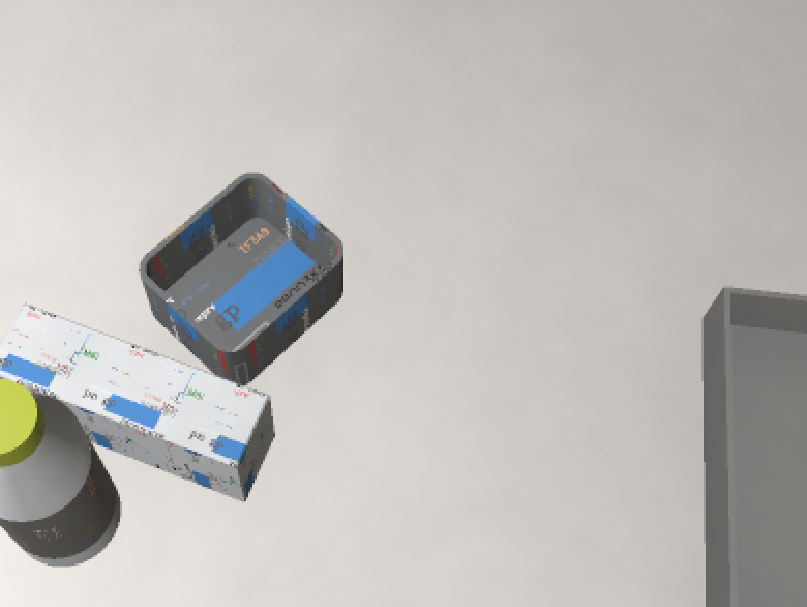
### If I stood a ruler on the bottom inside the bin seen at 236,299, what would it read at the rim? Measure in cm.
around 3.8cm

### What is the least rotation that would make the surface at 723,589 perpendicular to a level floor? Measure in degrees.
around 2 degrees

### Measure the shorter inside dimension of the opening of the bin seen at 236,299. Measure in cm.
around 6.3cm

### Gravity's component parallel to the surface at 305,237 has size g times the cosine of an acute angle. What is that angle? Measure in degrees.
around 1 degree

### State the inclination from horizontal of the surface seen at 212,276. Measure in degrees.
around 0 degrees

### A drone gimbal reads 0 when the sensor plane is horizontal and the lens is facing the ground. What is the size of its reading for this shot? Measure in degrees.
around 27 degrees

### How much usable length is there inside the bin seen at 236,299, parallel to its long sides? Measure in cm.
around 7.5cm

